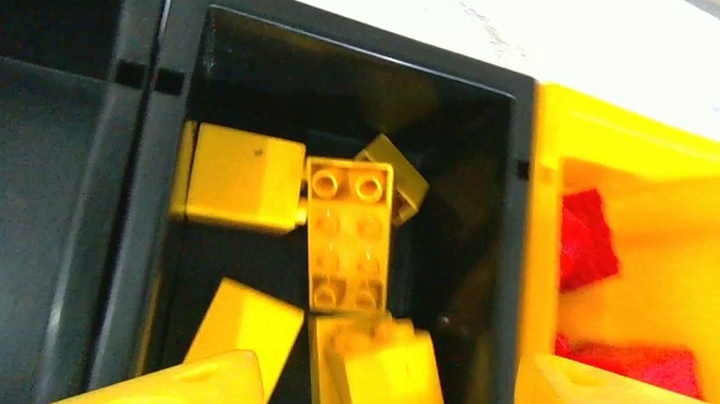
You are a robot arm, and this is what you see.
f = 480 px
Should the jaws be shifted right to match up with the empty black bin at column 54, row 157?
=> No
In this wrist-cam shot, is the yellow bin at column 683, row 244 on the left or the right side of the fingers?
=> Right
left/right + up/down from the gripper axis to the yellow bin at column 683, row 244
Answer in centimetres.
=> Right: 13.7 centimetres, down: 4.5 centimetres
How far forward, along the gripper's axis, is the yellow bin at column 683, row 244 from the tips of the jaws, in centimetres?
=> About 12.7 centimetres
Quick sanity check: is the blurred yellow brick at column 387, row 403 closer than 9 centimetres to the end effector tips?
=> Yes
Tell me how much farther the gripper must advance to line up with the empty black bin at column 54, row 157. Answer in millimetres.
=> About 102 millimetres
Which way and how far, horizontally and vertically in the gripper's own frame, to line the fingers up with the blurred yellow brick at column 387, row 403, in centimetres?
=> Left: 0.1 centimetres, down: 5.6 centimetres
